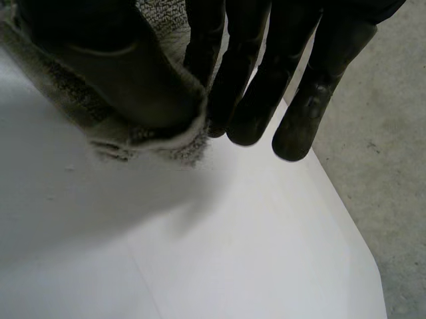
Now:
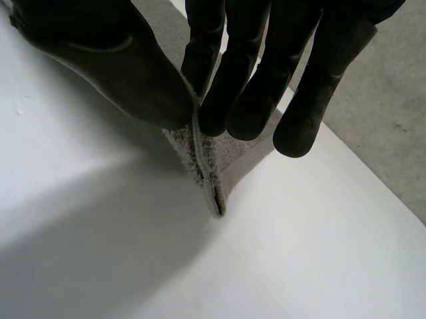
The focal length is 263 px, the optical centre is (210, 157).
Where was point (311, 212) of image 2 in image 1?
[262, 204]
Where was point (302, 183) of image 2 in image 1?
[259, 167]
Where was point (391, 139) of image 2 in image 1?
[362, 158]
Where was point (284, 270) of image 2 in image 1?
[197, 273]
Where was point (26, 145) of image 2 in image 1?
out of view
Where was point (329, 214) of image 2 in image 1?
[283, 213]
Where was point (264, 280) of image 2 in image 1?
[153, 281]
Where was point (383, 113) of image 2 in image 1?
[361, 128]
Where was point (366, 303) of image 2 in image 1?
out of view
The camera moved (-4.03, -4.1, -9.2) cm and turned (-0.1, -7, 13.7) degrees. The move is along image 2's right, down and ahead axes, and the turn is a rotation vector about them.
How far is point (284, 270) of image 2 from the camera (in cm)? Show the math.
Same point in image 1: (197, 273)
Lens distortion: small
With the camera's turn undone = (197, 273) rotated by (0.1, 7, -13.7) degrees = (257, 269)
Parallax in x = 257 − 284 = -27 px
Pixels from centre = 257 − 210 = 47 px
Depth = (focal length × move right − pixels from centre × move ahead) / parallax = (263 × (-4.03) − 47 × (-9.2)) / (-27) = (-1059.89 − (-432.4)) / (-27) = -627.49 / (-27) = 23.2 cm
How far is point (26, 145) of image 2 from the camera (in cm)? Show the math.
Same point in image 1: out of view, so can't triangulate
Depth ≈ 16.7 cm
